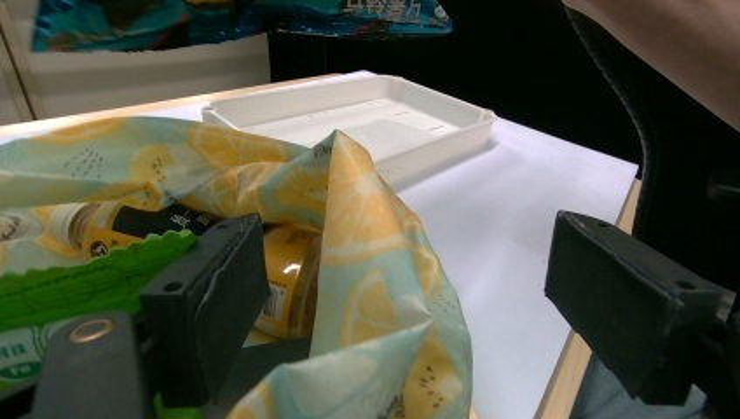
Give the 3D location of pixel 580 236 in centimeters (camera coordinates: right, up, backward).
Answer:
(4.7, -0.6, -8.4)

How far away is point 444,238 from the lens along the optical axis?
32.5cm

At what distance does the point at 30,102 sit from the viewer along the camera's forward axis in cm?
123.9

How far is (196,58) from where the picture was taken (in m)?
1.60

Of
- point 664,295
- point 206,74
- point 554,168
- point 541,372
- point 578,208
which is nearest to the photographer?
point 664,295

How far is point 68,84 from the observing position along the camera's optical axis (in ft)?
4.25

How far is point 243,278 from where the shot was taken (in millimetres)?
83

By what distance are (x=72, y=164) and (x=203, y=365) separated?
170 mm

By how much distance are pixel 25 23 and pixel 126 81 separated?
31.5 cm

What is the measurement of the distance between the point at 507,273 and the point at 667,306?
24.5cm

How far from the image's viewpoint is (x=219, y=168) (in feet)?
0.67

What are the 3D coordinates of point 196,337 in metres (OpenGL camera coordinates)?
(-0.029, -0.022, -0.064)

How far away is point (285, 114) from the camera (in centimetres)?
49.2

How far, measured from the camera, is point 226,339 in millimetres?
74

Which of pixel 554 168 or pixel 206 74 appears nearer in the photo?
pixel 554 168

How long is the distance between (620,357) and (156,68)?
5.839ft

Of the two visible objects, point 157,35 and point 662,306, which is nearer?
point 662,306

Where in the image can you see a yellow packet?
[287,269]
